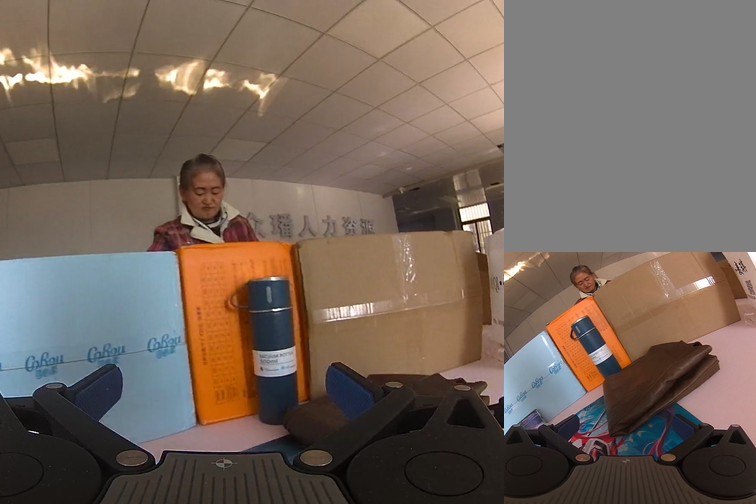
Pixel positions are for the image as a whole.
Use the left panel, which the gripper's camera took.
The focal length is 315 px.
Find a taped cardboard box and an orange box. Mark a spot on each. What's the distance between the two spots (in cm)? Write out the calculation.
Taped cardboard box: at (392, 312), depth: about 51.6 cm
Orange box: at (216, 328), depth: about 49.6 cm
Gap in the image plane: about 32.1 cm
Depth gap = 51.6 - 49.6 = 2.0 cm
Total distance = sqrt(gap in the image plane^2 + depth gap^2) = sqrt(32.1^2 + 2.0^2) = 32.2 cm
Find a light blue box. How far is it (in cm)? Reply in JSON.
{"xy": [31, 345], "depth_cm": 34.6}
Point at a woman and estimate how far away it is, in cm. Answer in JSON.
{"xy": [203, 210], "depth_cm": 116.8}
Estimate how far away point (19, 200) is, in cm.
345.0
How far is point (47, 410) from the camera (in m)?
0.077
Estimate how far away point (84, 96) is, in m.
2.076
